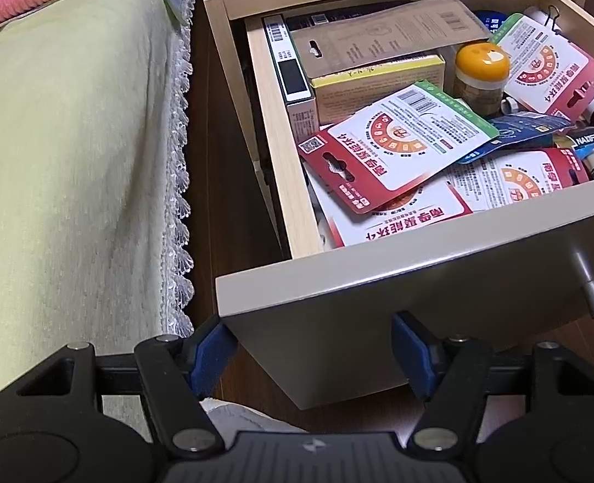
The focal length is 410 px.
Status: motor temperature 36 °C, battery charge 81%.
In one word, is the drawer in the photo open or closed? Open
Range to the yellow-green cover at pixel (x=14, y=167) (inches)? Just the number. 13.7
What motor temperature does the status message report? The reported motor temperature is 36 °C.
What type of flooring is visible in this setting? The floor is dark brown and appears to be wooden.
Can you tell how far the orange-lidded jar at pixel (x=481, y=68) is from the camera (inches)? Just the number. 10.8
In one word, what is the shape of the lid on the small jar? Round
